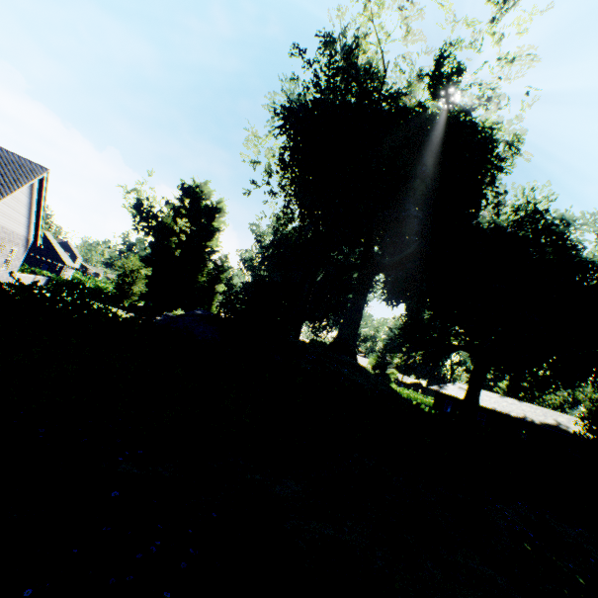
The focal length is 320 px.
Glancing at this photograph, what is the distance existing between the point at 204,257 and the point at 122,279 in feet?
101

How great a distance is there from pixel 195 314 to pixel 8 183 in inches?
508

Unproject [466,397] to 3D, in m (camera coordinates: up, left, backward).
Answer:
(-11.58, -19.57, -36.80)

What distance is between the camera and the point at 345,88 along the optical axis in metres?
18.1

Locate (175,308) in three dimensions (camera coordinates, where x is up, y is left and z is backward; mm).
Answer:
(-1584, 20096, -51719)

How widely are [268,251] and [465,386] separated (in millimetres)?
42636

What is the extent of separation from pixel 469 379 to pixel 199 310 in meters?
31.8

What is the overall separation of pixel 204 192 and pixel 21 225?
115 feet

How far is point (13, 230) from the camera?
2002cm

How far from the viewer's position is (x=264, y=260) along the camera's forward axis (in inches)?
2306

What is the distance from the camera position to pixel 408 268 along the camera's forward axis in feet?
106

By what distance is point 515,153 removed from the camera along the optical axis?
862 inches

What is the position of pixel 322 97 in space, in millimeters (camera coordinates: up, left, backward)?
(19865, -2316, -31067)

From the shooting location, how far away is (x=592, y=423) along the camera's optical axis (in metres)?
21.6

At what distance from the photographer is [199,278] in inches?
2131

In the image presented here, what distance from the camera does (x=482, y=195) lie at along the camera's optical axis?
24.3 m

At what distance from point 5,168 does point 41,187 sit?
9.53 feet

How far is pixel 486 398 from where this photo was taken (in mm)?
42950

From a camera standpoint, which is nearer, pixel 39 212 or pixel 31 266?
pixel 39 212
